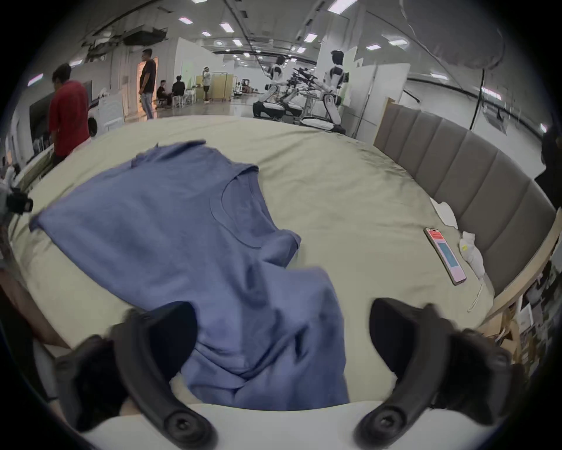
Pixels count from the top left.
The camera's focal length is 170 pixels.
Could you figure out which of the surface at 277,208 and the surface at 269,160 is farther away?
Answer:
the surface at 269,160
Is the surface at 367,132 out past 1 metre from the camera?
Answer:
yes
Does the surface at 250,366 sit beyond the 0.06 metres mark from the camera?
Answer:
yes
Tell me: the surface at 354,142 or the surface at 416,168, which is nearer the camera?
Answer:
the surface at 416,168
please estimate depth for the surface at 180,295
No need to be exact.
Answer:
0.15 metres
Give the 3D distance separating the surface at 367,132 and the surface at 180,295. No need to be exact.
Answer:
3.40 metres
